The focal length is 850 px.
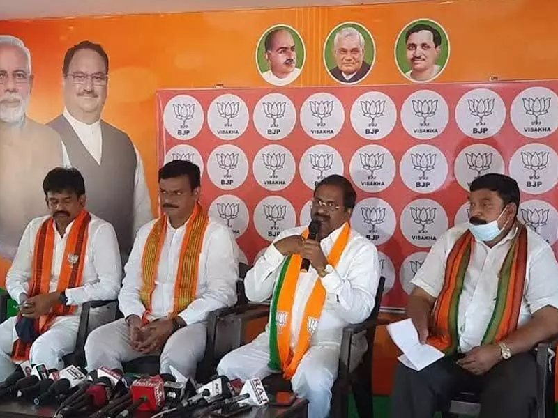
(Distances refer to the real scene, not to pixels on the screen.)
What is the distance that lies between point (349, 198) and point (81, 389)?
1634 mm

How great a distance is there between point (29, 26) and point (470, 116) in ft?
9.66

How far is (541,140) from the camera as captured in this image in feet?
14.7

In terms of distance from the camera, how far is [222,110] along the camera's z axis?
5.17 m

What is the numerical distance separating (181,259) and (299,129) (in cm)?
105

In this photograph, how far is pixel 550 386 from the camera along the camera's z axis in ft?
12.6

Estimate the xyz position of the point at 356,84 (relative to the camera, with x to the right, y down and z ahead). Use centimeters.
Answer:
(45, -71, 484)

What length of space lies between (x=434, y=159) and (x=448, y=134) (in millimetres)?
162

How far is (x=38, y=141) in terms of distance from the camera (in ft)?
18.5

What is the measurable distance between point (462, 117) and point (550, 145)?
1.63 ft

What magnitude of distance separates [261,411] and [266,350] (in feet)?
3.16

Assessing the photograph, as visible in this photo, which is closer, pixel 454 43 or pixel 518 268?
pixel 518 268

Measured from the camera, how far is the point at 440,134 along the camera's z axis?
4.68 m

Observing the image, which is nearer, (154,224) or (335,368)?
(335,368)

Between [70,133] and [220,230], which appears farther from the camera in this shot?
[70,133]

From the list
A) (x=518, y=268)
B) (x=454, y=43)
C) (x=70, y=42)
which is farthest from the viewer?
(x=70, y=42)

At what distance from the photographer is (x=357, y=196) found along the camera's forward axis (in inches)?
192

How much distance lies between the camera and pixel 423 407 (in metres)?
3.73

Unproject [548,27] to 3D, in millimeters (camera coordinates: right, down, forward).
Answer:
(1431, -965, 4457)

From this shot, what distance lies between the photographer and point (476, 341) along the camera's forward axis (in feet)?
12.8

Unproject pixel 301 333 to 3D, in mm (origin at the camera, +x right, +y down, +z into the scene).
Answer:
(112, 612, 4163)

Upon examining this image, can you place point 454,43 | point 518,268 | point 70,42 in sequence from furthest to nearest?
point 70,42
point 454,43
point 518,268

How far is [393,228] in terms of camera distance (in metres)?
4.82
